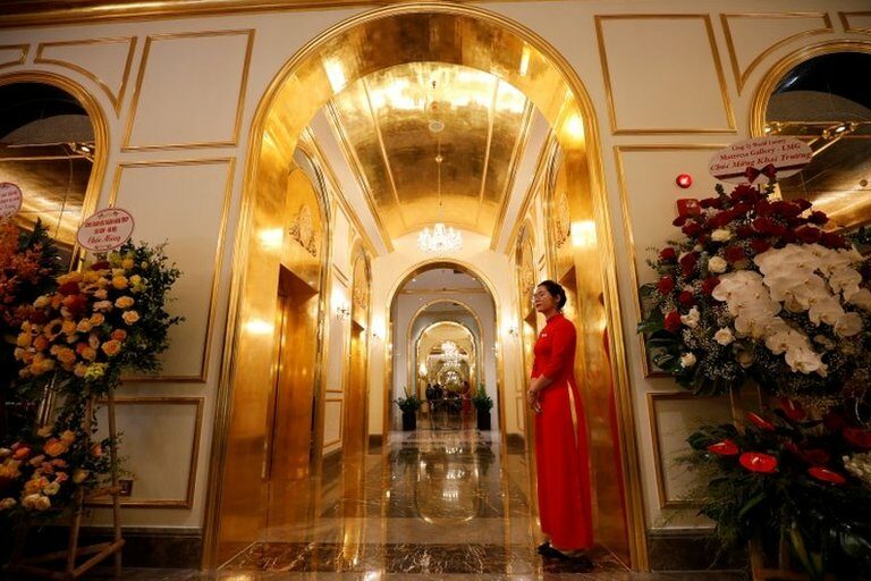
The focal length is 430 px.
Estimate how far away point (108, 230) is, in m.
2.469
